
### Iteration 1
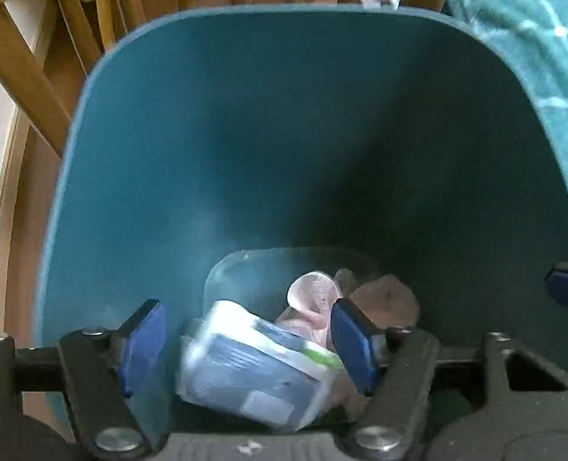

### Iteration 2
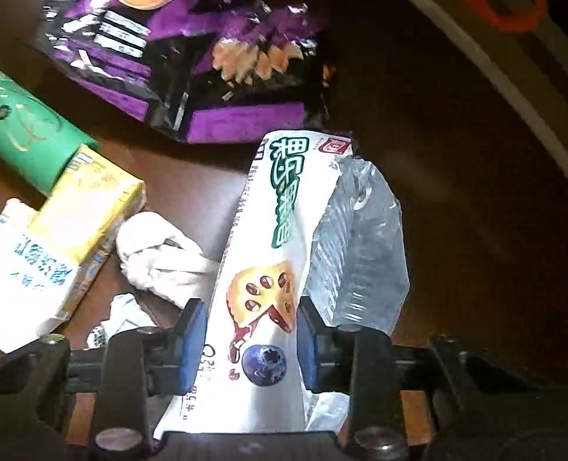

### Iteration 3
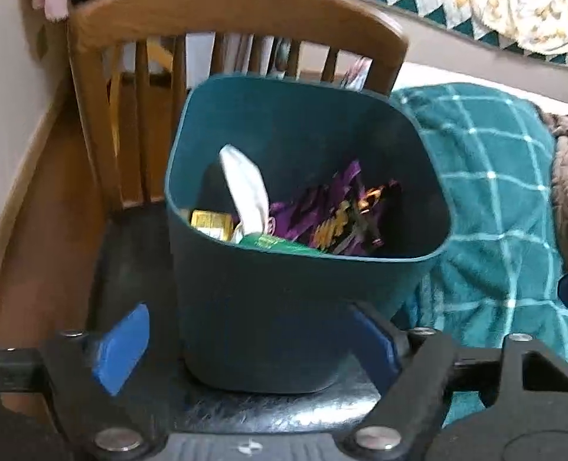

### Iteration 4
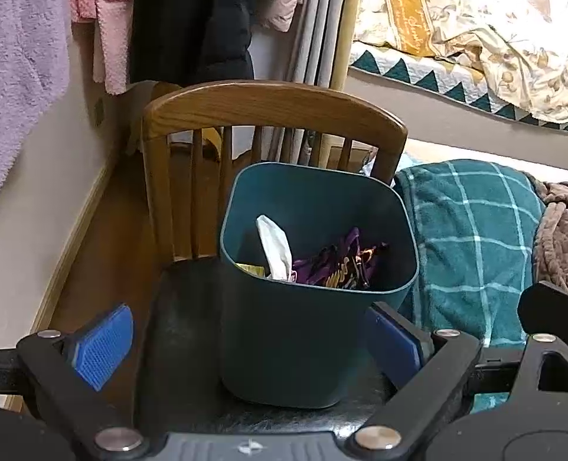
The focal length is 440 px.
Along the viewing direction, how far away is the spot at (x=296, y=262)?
66.5 centimeters.
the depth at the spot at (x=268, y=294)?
43.4 centimeters.
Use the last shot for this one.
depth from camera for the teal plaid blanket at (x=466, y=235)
72.8 centimeters.
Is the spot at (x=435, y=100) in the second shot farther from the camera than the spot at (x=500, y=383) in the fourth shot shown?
Yes.
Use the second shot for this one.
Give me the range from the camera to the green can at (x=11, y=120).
22.8 centimeters.
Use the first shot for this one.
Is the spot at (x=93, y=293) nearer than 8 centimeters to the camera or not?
No.
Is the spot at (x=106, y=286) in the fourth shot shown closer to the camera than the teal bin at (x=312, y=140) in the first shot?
No.
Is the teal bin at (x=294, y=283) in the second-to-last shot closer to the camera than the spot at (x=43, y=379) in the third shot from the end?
No.
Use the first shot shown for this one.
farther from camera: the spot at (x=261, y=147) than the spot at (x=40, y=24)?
No.
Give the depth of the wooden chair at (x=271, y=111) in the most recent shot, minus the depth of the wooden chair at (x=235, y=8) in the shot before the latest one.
20.1 centimeters.
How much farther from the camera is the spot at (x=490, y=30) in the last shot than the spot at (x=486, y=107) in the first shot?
132.8 centimeters.
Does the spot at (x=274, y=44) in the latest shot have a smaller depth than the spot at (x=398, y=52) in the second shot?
No.
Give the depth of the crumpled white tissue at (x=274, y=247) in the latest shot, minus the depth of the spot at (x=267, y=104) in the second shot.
32.7 centimeters.
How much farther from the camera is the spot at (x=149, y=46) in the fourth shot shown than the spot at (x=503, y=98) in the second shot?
70.7 centimeters.
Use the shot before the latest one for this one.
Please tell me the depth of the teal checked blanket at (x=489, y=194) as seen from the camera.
57.2 centimeters.
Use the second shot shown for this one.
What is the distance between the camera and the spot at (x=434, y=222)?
31.2 centimeters.
